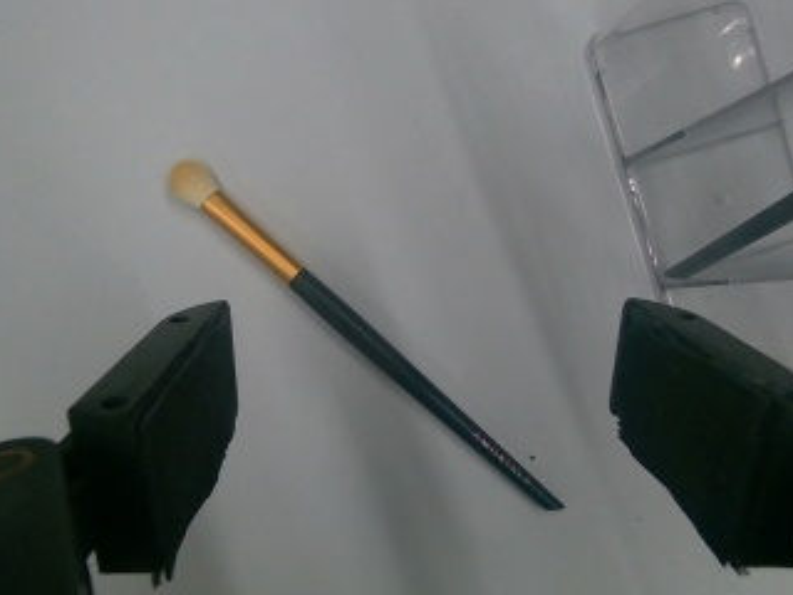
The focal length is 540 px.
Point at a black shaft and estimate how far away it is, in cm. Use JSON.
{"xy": [318, 296], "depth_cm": 15.9}
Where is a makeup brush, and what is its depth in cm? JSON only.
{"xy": [192, 182], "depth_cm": 15.6}
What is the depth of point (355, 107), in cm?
16.7
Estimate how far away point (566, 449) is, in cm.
17.1
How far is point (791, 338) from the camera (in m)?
0.176
